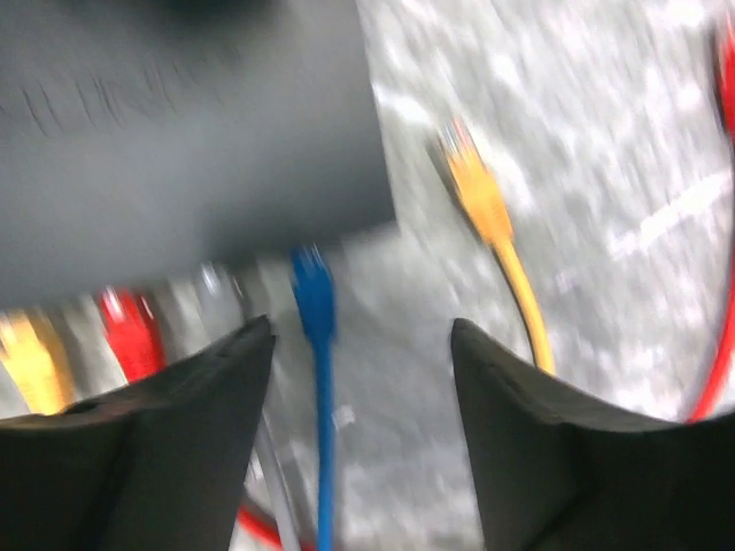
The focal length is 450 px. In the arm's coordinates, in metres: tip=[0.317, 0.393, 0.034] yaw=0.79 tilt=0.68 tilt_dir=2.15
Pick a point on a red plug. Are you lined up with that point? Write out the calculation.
Red plug: pixel (131, 330)
Going straight down, the gripper lands at: (354, 315)
Error right in the picture ≈ -0.070 m
Error up in the picture ≈ 0.004 m
Picture right, in the arm's axes = (cos(yaw), sin(yaw)) = (cos(0.79), sin(0.79)) = (0.704, 0.710)
Picture up, in the arm's axes = (-sin(yaw), cos(yaw)) = (-0.710, 0.704)
Move = error right · picture right + error up · picture up = -0.070 · (0.704, 0.710) + 0.004 · (-0.710, 0.704) = (-0.052, -0.047) m
New position = tip + move = (0.317, 0.393) + (-0.052, -0.047) = (0.265, 0.346) m
Length of the move = √((-0.052)² + (-0.047)²) = 0.070 m
Lined up (within 0.02 m)? 0.070 ≥ 0.02, so no
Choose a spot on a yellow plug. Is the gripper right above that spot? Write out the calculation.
Yellow plug: pixel (476, 186)
Going straight down, the gripper lands at: (354, 315)
Error right in the picture ≈ 0.039 m
Error up in the picture ≈ 0.046 m
Picture right, in the arm's axes = (cos(yaw), sin(yaw)) = (cos(0.79), sin(0.79)) = (0.704, 0.710)
Picture up, in the arm's axes = (-sin(yaw), cos(yaw)) = (-0.710, 0.704)
Move = error right · picture right + error up · picture up = 0.039 · (0.704, 0.710) + 0.046 · (-0.710, 0.704) = (-0.005, 0.060) m
New position = tip + move = (0.317, 0.393) + (-0.005, 0.060) = (0.312, 0.453) m
Length of the move = √((-0.005)² + 0.060²) = 0.060 m
Lined up (within 0.02 m)? 0.060 ≥ 0.02, so no
